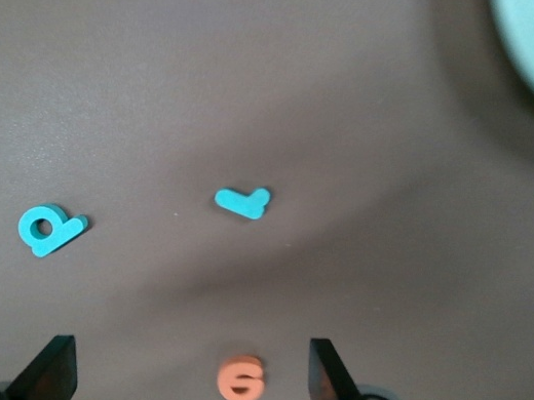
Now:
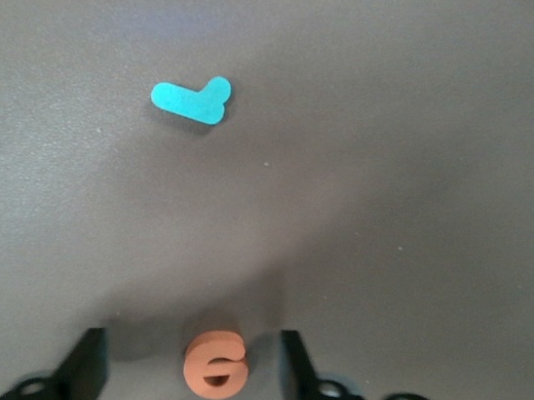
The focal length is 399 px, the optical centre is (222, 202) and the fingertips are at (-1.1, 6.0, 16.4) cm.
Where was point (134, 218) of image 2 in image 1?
[192, 275]
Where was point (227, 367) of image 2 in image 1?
[249, 382]
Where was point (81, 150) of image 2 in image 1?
[162, 227]
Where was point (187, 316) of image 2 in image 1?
[222, 343]
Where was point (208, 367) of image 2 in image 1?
[235, 381]
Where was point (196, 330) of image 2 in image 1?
[227, 354]
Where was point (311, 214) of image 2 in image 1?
[316, 280]
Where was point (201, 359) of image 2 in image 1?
[230, 375]
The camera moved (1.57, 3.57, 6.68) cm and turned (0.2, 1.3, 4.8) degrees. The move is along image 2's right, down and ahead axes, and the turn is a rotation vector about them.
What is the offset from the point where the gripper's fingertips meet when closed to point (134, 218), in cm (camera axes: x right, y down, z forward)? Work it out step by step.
Same point in image 1: (192, 275)
Lens distortion: small
Without the rotation = (192, 275) rotated by (-0.2, -1.3, -4.8) degrees = (189, 279)
Shift in y = 279 - 218 = 61 px
Pixels from centre = 279 - 202 = 77 px
Depth = (focal length * move down - pixels from centre * move ahead) / shift = (399 * 3.57 - 77 * 6.68) / 61 = (1424.43 - 514.36) / 61 = 910.07 / 61 = 14.9 cm
Right of the camera = (x - centre x) * depth / focal length = (134 - 222) * 14.9 / 399 = -3.3 cm
Down from the camera = (y - centre y) * depth / focal length = (218 - 202) * 14.9 / 399 = 0.6 cm
Offset = (right, down, depth) - fingertips = (-3.3, 0.6, 14.9) - (-1.1, 6.0, 16.4) = (-2.2, -5.4, -1.5) cm
If I closed now, would that point be between the fingertips? no
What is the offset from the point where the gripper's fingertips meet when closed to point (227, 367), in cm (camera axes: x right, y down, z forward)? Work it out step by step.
Same point in image 1: (249, 382)
Lens distortion: small
Without the rotation = (249, 382) rotated by (-0.2, -1.3, -4.8) degrees = (255, 381)
Shift in x = 255 - 227 = 28 px
Pixels from centre = 255 - 222 = 33 px
Depth = (focal length * move right - pixels from centre * move ahead) / shift = (399 * 1.57 - 33 * 6.68) / 28 = (626.43 - 220.44) / 28 = 405.99 / 28 = 14.5 cm
Right of the camera = (x - centre x) * depth / focal length = (227 - 222) * 14.5 / 399 = 0.2 cm
Down from the camera = (y - centre y) * depth / focal length = (367 - 202) * 14.5 / 399 = 6.0 cm
Offset = (right, down, depth) - fingertips = (0.2, 6.0, 14.5) - (-1.1, 6.0, 16.4) = (1.3, 0.0, -1.9) cm
If I closed now, would that point be between the fingertips? yes
